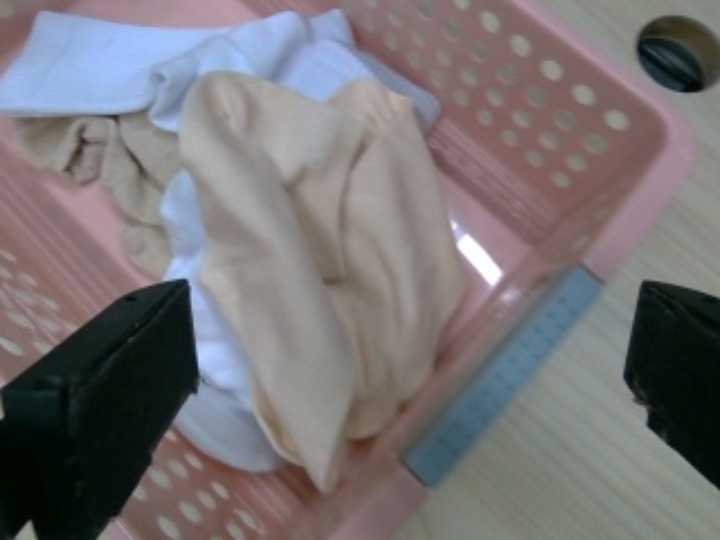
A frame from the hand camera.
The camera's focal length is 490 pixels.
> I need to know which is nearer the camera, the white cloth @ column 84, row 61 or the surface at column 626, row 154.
The surface at column 626, row 154 is nearer the lens.
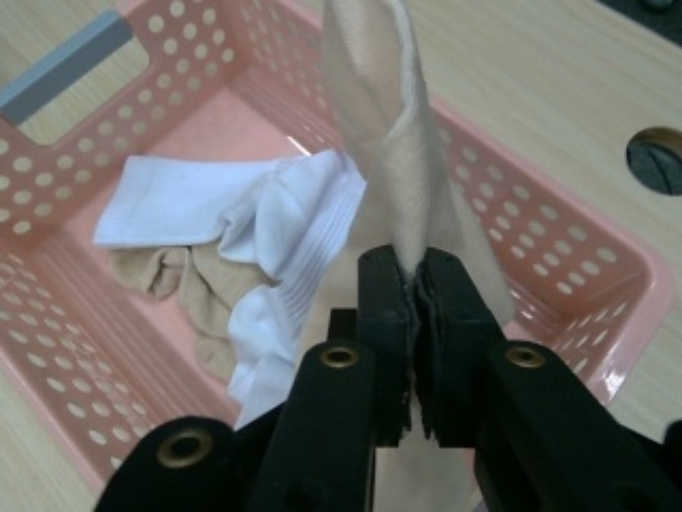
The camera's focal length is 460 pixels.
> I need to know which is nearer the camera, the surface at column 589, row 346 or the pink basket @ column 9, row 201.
The surface at column 589, row 346 is nearer the lens.
